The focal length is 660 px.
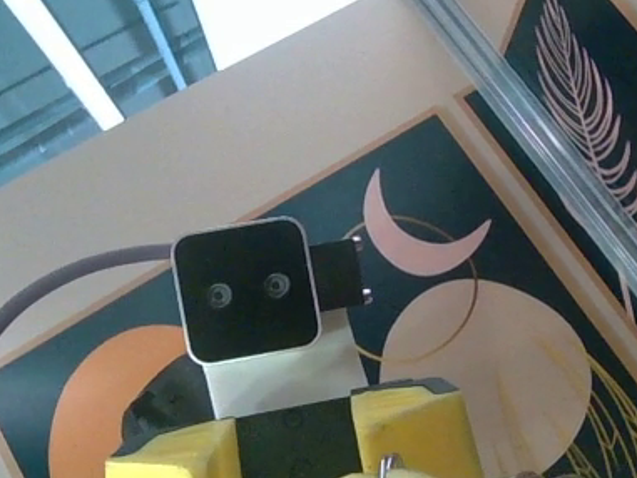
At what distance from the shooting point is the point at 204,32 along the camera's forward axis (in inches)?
108.00

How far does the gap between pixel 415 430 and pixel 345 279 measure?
8.9cm

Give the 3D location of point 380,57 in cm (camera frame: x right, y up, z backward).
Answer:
(8.6, 24.6, -90.5)

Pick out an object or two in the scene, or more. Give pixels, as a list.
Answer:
- thin wire ring [387,470]

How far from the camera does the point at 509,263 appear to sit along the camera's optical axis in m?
0.813

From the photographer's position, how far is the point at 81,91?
2.482 meters

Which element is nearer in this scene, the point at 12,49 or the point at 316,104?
the point at 316,104

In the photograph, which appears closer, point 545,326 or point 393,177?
point 545,326

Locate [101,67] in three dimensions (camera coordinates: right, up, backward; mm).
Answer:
(-982, 778, -3117)

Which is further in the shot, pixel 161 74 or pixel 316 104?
pixel 161 74

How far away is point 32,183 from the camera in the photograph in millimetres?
859

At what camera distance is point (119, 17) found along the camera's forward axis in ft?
10.146

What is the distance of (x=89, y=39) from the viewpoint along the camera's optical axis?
123.24 inches

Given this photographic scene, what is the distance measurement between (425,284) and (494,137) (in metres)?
0.222

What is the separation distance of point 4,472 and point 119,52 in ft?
8.794

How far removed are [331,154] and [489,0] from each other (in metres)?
0.275

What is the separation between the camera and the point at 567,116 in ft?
2.614

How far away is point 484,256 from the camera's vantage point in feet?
2.683
